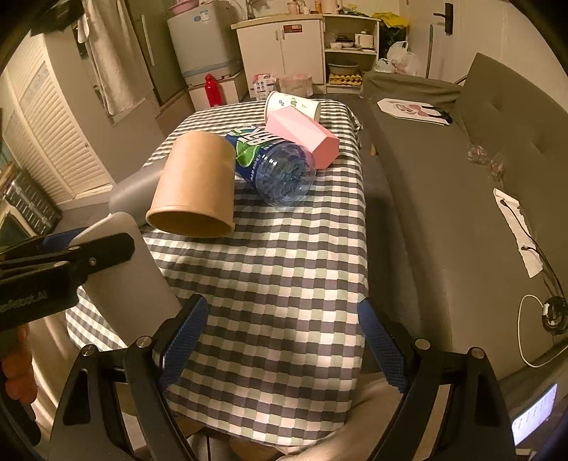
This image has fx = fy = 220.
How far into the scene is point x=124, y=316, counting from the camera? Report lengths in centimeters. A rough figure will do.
The depth is 12 centimeters.
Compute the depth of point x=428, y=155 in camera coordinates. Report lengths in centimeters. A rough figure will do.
Approximately 59 centimeters.
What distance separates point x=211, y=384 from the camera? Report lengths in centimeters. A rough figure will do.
15 centimeters.
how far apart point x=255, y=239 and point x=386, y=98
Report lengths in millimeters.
roughly 1082 millimeters
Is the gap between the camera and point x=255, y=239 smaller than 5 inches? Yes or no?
No.
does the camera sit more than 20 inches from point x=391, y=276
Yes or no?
Yes.
